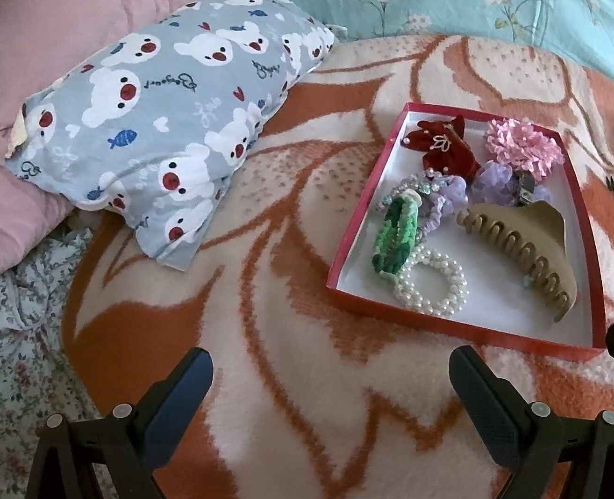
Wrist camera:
Tell me whether the surface at <206, 412> is closer to the camera than the surface at <212, 104>. Format: JSON
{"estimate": true}
Tell me whether the surface at <313, 135> is closer to the camera than the surface at <179, 310>. Format: JSON
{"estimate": false}
Tell me whether the surface at <93, 280> is closer to the camera than the surface at <138, 329>. Format: JSON
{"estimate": false}
What depth would a depth sensor at the camera report for the surface at <487, 425>, in metres? Format: JSON
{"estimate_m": 0.066}
How far off is the surface at <138, 329> from the surface at <179, 310>, in metres? Format: JSON
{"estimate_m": 0.056}
